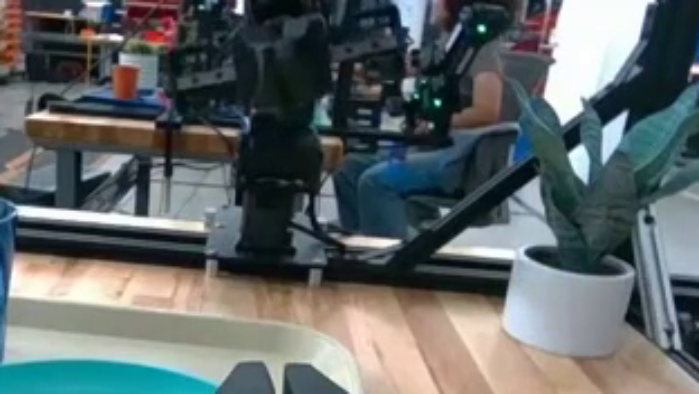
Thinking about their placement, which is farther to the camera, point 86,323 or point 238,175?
point 238,175

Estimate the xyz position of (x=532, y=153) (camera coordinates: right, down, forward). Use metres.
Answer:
(0.162, -0.037, 0.707)

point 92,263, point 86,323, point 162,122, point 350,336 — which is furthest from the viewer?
point 162,122

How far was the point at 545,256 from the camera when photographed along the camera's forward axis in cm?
70.2

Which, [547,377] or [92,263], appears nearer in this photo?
[547,377]

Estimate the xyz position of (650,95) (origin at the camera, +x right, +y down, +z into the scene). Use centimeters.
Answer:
(27.7, -9.2, 74.8)

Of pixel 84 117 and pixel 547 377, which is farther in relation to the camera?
pixel 84 117

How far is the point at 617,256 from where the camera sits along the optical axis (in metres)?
0.75

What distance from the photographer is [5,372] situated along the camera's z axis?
407 millimetres

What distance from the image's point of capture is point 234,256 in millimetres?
736

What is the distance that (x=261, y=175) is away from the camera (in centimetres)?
72.6

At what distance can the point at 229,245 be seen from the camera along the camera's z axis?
2.485ft

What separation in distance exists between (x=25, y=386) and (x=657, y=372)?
20.15 inches

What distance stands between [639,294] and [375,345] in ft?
0.95

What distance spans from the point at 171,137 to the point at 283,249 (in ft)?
3.31

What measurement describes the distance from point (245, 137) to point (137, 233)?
17.9 centimetres

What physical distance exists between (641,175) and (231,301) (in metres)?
0.36

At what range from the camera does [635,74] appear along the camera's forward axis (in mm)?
747

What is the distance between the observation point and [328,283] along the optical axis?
0.75 meters

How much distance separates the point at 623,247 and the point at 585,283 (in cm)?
13.0

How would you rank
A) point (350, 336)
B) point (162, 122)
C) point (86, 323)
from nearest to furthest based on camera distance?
point (86, 323), point (350, 336), point (162, 122)

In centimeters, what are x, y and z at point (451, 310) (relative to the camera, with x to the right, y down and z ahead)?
(9.6, 11.1, 72.5)

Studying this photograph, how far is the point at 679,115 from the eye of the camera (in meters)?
0.67
